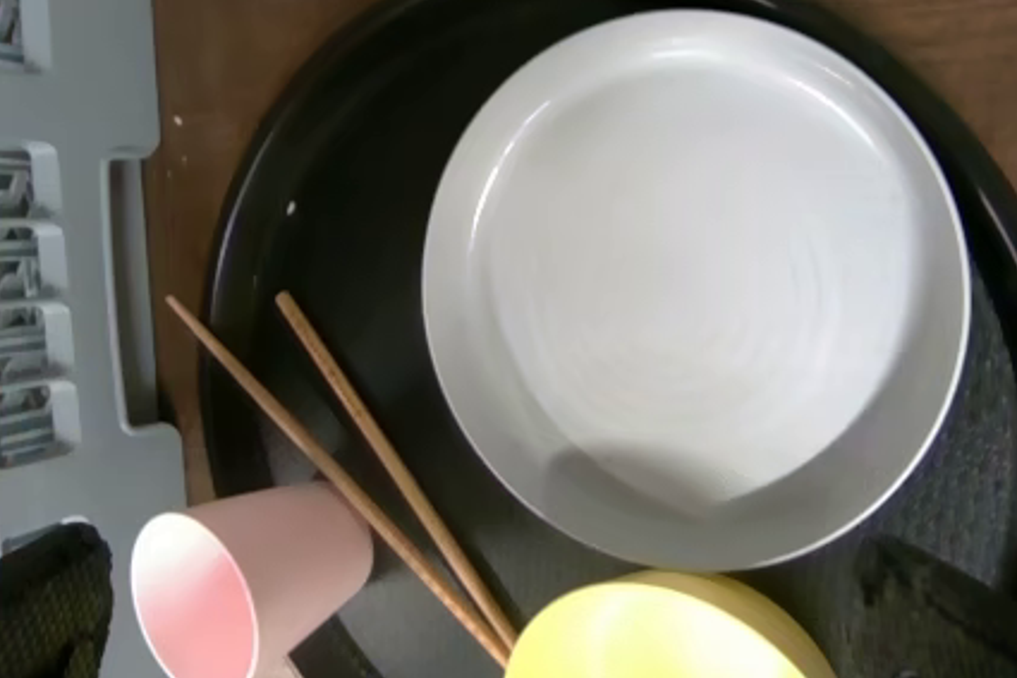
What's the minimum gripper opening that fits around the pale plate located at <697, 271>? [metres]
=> 0.184 metres.
